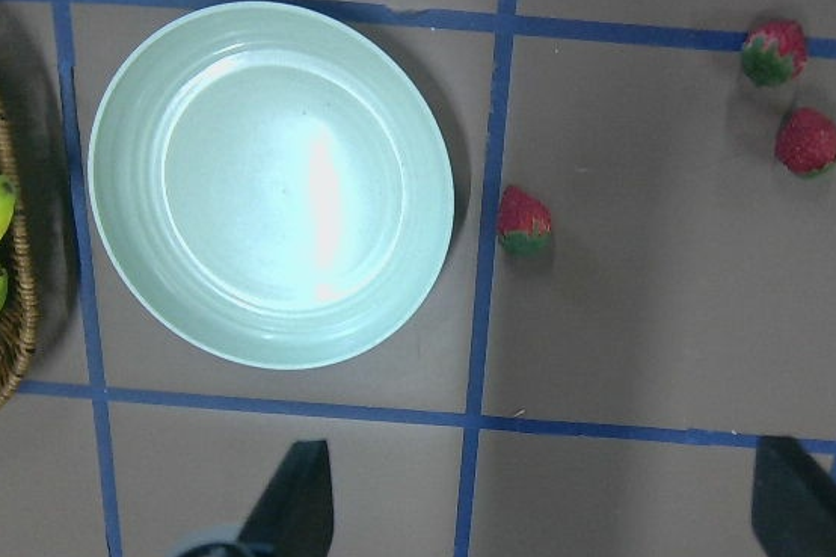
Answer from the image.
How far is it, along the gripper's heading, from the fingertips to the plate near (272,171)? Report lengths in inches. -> 9.7 in in the pointing direction.
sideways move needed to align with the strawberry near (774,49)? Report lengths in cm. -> Best guess: 12.4 cm right.
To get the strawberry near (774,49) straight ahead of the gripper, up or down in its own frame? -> The gripper should go up.
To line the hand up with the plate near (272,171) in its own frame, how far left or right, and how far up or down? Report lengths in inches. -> Go 5.5 in left and 2.0 in up.
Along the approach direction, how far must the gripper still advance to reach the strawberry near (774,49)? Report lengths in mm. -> 218 mm ahead.
